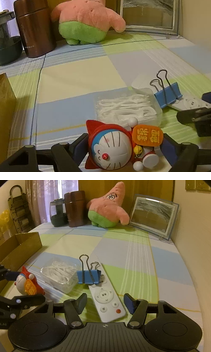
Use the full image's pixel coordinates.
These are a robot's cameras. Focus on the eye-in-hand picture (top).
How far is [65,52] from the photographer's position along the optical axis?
44.6cm

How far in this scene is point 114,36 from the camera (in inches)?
19.72

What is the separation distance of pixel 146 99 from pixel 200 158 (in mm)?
139

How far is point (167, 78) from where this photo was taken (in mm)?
293

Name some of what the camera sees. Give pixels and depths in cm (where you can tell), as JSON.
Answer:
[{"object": "glass teapot", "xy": [3, 44]}, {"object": "white remote", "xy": [190, 104], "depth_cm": 21.0}, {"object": "brown flask", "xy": [34, 24], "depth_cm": 40.8}, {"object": "blue binder clip", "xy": [168, 94], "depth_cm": 21.3}, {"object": "Patrick plush", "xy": [88, 12], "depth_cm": 40.3}]

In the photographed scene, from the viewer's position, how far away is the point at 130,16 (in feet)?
1.65

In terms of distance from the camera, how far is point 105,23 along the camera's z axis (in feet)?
1.42

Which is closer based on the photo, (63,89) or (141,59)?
(63,89)

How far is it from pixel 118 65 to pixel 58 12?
0.28 metres

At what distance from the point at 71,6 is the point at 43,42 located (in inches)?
5.23

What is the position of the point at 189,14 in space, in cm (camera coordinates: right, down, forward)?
(27.0, -24.9, 43.4)

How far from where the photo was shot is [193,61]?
1.134ft

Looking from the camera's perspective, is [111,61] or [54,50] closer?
[111,61]

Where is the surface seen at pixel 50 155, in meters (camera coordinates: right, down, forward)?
(-0.036, 0.043, 0.088)

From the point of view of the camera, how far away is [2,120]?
0.20 meters

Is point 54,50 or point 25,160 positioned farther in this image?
point 54,50

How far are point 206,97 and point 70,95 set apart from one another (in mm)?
230

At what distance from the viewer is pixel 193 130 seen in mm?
185
